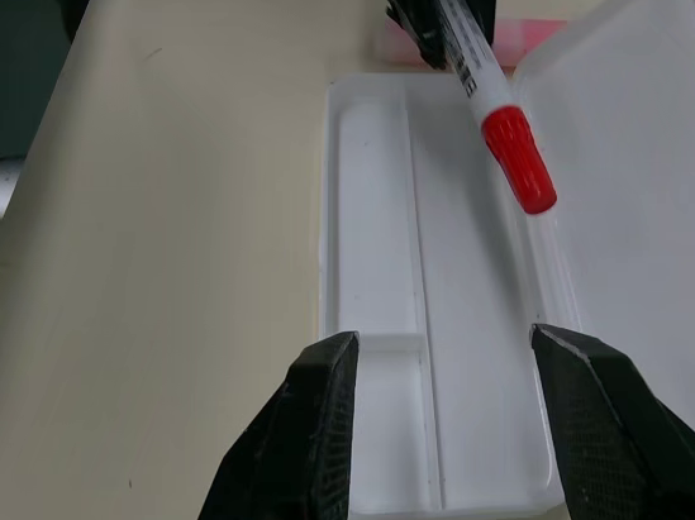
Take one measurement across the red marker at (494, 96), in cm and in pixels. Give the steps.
Physical size ≈ 1.3 cm
Edges: (473, 108), (510, 89)
Size in pixels = sqrt((510 - 473)^2 + (108 - 89)^2) = 42 px
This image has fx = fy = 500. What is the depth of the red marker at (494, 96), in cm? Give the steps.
Distance from the camera = focal length * physical size / size in pixels = 500 * 1.3 / 42 = 15.5 cm
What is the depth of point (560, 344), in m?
0.089
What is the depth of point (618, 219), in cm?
18.9
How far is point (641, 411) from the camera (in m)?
0.067
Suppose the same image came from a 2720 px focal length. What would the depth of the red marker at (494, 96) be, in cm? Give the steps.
Distance from the camera = focal length * physical size / size in pixels = 2720 * 1.3 / 42 = 84.2 cm
